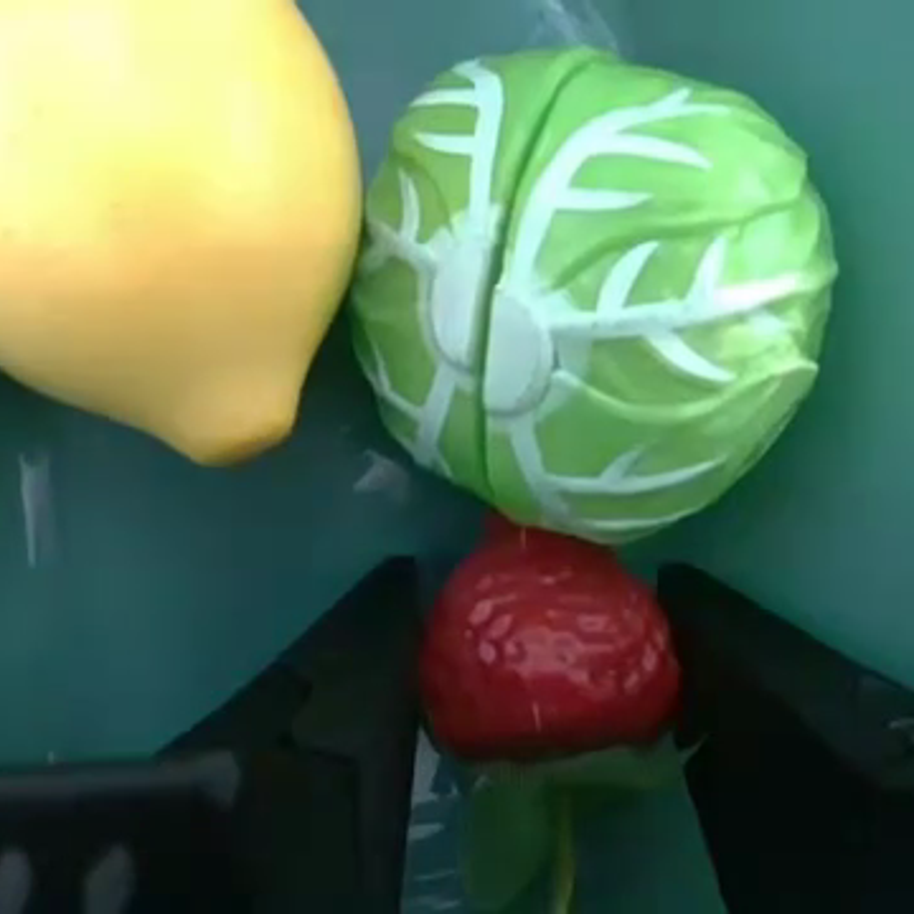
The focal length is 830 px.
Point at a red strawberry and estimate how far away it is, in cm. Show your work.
Location: (544, 661)
Edges: (426, 638), (672, 650)
Size in pixels = √((672 - 426)² + (650 - 638)²) = 246 px
True size ≈ 2.7 cm
Depth = focal length · true size / size in pixels = 830 · 2.7 / 246 = 9.1 cm
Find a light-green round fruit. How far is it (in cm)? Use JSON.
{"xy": [595, 267], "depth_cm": 7.5}
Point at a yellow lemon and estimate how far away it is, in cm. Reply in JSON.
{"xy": [105, 140], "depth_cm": 6.8}
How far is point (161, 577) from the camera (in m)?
0.100
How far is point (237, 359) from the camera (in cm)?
7.7
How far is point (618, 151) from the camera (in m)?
0.077
